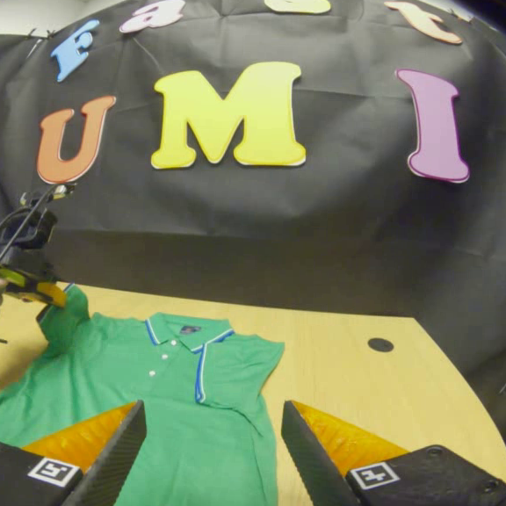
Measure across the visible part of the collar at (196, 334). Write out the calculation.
True size ≈ 14.7 cm
Endpoints: (147, 329), (224, 338)
Size in pixels = √((224 - 147)² + (338 - 329)²) = 78 px
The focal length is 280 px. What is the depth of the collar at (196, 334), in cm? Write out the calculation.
Distance from the camera = focal length · true size / size in pixels = 280 · 14.7 / 78 = 52.8 cm
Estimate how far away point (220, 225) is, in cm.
58.5
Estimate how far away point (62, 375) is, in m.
0.365
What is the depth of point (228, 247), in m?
0.599
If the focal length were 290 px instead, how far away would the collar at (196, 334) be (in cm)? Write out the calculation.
Distance from the camera = focal length · true size / size in pixels = 290 · 14.7 / 78 = 54.7 cm
